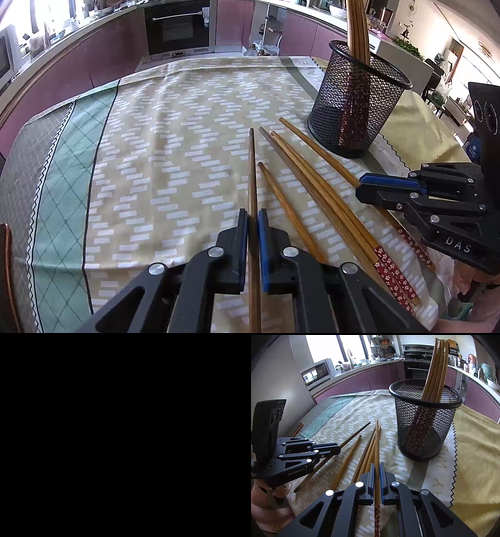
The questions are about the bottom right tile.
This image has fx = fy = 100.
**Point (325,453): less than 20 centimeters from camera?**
Yes

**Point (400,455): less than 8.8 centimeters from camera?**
No

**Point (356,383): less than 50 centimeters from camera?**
No

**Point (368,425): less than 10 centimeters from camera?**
No

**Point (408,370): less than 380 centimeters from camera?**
Yes

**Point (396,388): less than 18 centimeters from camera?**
Yes

